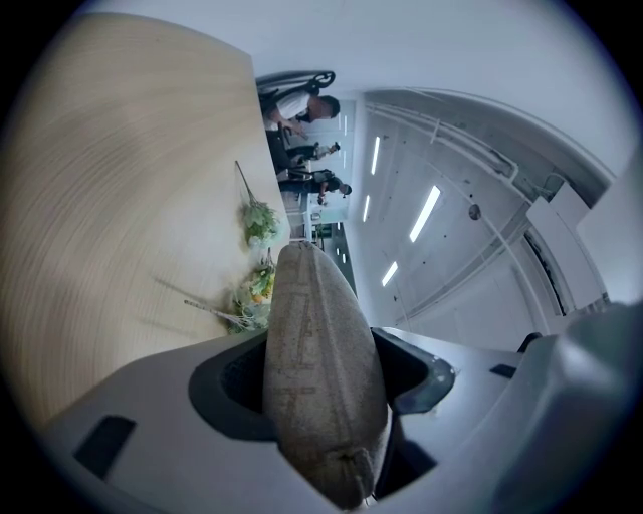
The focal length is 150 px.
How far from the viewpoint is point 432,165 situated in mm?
2550

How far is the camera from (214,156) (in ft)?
0.870

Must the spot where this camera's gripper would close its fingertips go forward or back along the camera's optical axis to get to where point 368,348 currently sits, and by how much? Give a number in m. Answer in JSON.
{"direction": "back", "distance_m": 0.028}

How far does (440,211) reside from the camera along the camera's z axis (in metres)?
2.635

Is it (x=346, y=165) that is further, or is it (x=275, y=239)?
(x=346, y=165)

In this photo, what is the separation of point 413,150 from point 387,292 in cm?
423.0

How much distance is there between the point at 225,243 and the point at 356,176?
543.8cm

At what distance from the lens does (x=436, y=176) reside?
99.53 inches

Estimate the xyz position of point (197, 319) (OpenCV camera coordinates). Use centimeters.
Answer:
(-22.0, 11.4, 20.6)

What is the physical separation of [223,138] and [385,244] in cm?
532.1

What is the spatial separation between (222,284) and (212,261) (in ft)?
0.191

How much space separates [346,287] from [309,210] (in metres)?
2.934

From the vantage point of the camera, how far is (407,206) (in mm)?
3737

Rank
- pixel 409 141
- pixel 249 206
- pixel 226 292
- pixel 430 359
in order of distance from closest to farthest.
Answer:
pixel 430 359 → pixel 226 292 → pixel 249 206 → pixel 409 141

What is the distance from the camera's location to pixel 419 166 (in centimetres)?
297.1

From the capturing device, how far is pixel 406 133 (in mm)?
3008

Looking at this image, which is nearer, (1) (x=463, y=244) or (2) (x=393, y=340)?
(2) (x=393, y=340)

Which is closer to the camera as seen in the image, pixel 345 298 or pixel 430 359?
pixel 430 359

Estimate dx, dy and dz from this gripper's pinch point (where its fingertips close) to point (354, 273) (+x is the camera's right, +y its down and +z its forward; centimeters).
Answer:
(102.7, 62.9, 511.0)

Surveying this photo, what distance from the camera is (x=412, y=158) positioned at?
10.246 feet

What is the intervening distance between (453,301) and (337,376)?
11.258ft

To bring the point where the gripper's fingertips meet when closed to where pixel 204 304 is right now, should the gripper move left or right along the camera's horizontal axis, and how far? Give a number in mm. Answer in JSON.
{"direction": "left", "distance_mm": 230}

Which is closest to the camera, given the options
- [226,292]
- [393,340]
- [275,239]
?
[393,340]

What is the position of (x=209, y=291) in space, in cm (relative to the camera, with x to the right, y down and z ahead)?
(-22.4, 7.3, 25.1)

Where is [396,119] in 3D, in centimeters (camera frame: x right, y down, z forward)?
(151.0, -282.9, 240.1)

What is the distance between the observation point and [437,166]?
2430 millimetres

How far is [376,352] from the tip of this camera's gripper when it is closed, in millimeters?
38
